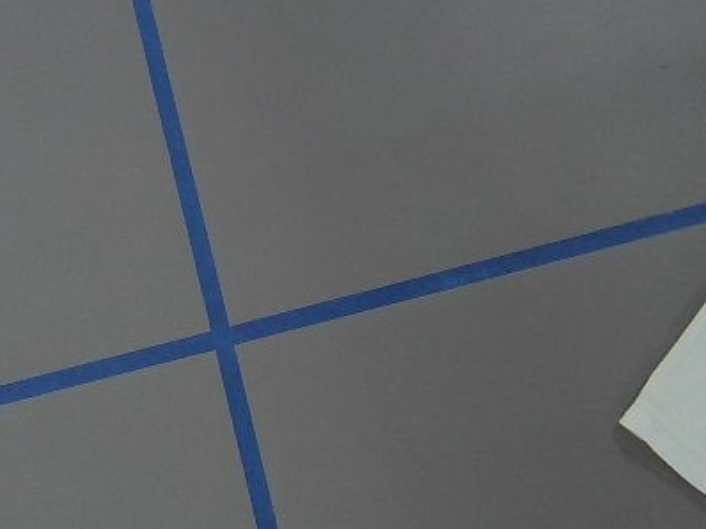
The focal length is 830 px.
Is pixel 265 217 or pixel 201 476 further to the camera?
pixel 265 217

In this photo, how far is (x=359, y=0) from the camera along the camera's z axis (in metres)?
0.46

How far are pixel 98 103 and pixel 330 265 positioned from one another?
6.19 inches

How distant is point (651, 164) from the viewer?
444 mm

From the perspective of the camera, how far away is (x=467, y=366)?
16.58 inches

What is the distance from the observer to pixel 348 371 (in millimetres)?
419

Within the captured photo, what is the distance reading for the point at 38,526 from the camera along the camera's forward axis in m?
0.40

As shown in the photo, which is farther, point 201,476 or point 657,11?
point 657,11

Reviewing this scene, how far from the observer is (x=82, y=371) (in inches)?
16.42

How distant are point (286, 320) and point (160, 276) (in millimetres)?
71

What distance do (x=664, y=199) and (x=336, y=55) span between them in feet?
0.61

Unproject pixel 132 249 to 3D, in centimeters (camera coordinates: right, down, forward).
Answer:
(-11.7, -0.8, 43.1)

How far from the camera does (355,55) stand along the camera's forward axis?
0.45 metres

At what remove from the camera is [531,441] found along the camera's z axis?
0.41 meters

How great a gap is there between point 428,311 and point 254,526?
13.9 centimetres

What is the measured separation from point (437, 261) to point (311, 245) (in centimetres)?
6.5

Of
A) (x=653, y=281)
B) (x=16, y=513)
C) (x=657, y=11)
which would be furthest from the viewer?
(x=657, y=11)

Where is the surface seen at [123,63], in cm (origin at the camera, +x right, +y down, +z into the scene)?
(-12.7, -11.2, 45.3)

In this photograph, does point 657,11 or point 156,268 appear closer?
point 156,268

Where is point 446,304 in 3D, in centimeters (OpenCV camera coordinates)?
(4.7, 2.1, 42.7)

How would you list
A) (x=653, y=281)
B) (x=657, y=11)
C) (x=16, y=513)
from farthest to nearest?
(x=657, y=11), (x=653, y=281), (x=16, y=513)

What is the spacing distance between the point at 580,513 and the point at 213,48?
30.7 cm

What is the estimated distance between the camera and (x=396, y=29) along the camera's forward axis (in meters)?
0.46
